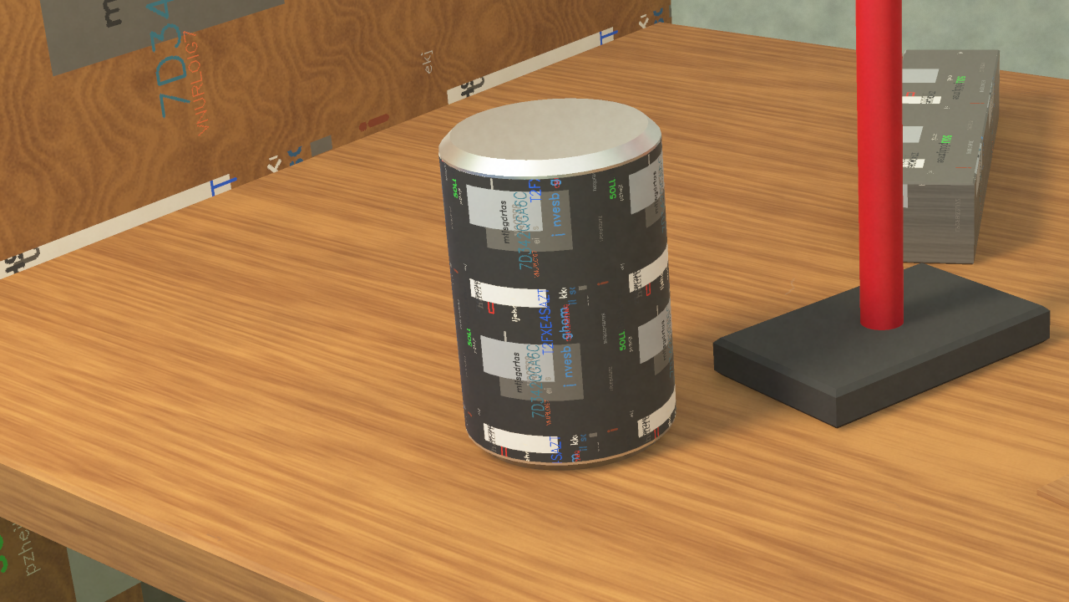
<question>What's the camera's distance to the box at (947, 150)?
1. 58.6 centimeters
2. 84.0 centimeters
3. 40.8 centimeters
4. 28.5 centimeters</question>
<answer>2</answer>
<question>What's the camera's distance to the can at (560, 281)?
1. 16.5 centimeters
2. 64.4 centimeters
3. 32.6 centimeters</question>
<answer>2</answer>
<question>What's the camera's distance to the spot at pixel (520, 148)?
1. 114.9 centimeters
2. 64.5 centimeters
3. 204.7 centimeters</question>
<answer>2</answer>
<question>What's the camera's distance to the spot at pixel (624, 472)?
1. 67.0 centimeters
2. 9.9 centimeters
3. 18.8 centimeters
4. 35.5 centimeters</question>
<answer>1</answer>
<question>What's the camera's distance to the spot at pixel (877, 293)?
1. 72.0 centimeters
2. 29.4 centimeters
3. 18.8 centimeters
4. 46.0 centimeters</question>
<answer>1</answer>
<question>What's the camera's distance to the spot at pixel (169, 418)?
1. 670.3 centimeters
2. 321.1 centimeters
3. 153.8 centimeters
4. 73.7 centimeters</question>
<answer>4</answer>
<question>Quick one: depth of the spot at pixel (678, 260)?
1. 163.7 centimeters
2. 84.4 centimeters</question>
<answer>2</answer>
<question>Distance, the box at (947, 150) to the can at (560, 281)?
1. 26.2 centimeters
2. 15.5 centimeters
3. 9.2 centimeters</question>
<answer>1</answer>
